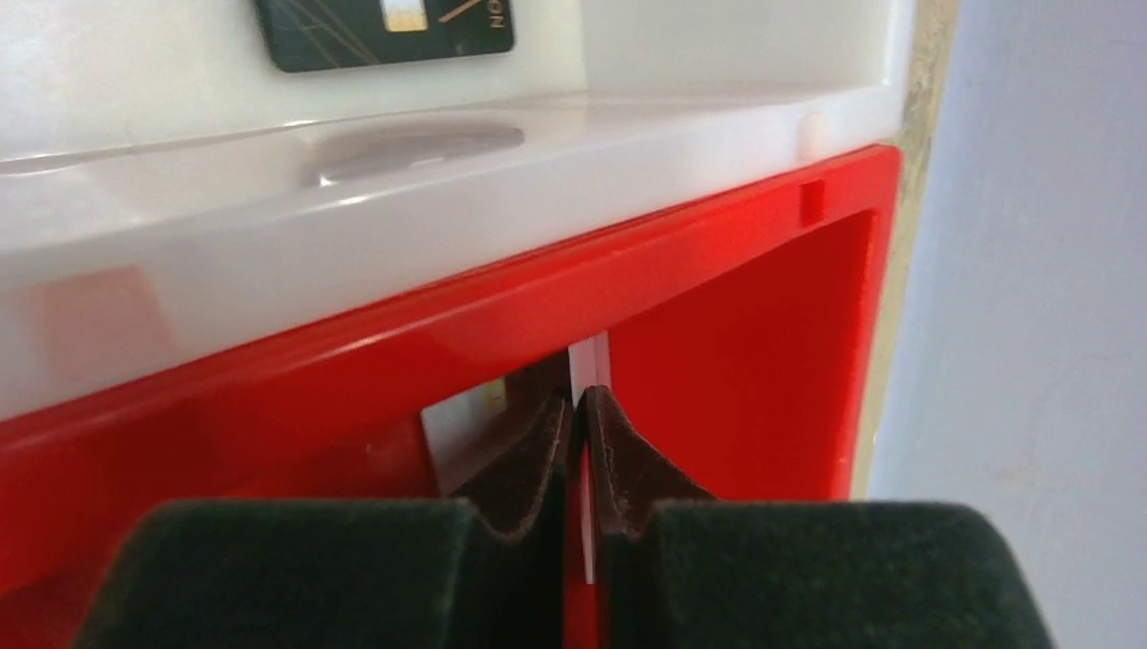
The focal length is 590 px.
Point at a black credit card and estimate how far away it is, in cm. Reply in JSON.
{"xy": [328, 34], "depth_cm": 10.8}
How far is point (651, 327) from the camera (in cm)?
16.4
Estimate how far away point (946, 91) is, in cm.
33.1
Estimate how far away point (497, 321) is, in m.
0.063
